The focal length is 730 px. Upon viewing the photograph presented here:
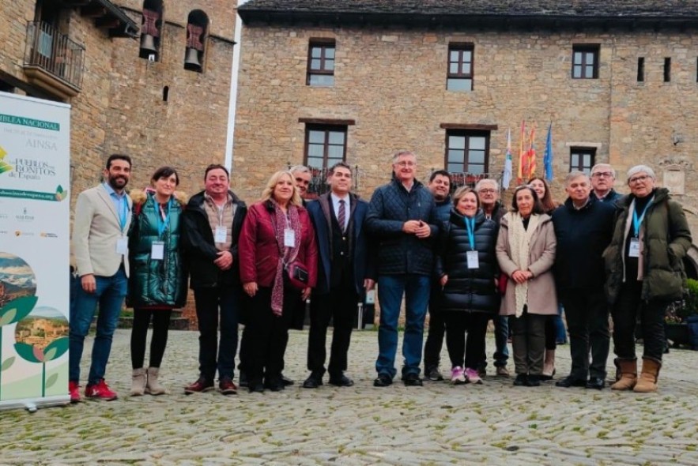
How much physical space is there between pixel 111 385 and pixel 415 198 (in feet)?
10.7

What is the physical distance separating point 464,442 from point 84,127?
1609 cm

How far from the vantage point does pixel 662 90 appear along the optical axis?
67.2 ft

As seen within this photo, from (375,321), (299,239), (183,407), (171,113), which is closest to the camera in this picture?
(183,407)

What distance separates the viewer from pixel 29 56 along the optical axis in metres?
15.6

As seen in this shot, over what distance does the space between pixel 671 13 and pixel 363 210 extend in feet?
56.7

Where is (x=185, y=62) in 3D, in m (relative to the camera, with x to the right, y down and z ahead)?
(-5.42, -5.65, 24.12)

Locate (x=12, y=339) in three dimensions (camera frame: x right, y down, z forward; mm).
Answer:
(-2381, 752, 5148)

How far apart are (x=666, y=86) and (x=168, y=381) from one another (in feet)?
59.5

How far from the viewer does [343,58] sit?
838 inches

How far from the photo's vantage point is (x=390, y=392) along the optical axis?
19.5 ft

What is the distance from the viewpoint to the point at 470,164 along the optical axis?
68.5ft

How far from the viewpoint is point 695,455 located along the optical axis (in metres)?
3.87

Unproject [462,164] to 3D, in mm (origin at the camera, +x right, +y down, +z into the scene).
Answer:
(3253, -1968, 20953)

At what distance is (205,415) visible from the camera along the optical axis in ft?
16.0

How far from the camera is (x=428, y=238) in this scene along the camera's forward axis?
6.50 m

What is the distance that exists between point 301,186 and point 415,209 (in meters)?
1.27

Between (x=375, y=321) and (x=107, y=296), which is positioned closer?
(x=107, y=296)

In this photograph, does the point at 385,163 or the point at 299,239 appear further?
the point at 385,163

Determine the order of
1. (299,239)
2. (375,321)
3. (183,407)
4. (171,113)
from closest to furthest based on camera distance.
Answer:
(183,407) → (299,239) → (375,321) → (171,113)

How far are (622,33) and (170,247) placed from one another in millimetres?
18319

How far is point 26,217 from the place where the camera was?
5.26 m

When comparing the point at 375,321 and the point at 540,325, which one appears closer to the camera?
the point at 540,325
